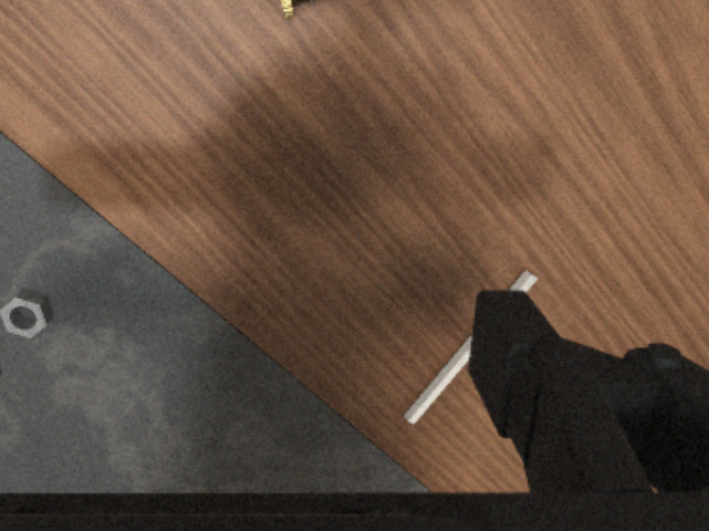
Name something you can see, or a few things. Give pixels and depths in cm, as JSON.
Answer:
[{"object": "nut", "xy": [23, 322], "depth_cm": 22.6}]

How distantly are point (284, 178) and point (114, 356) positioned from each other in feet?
0.340

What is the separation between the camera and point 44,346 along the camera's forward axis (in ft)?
0.775

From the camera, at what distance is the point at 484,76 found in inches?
8.40

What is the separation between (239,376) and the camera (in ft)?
0.835

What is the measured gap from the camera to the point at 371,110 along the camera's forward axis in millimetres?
213

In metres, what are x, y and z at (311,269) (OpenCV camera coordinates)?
(-0.018, 0.001, 0.238)

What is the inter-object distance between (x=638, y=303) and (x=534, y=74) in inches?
4.20

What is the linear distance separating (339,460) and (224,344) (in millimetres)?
78

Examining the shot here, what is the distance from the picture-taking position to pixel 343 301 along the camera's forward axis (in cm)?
24.6

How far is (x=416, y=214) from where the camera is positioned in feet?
0.766

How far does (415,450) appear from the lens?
11.23 inches

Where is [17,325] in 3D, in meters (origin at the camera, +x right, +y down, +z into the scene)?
(-0.131, 0.024, 0.222)

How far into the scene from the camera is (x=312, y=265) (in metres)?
0.237
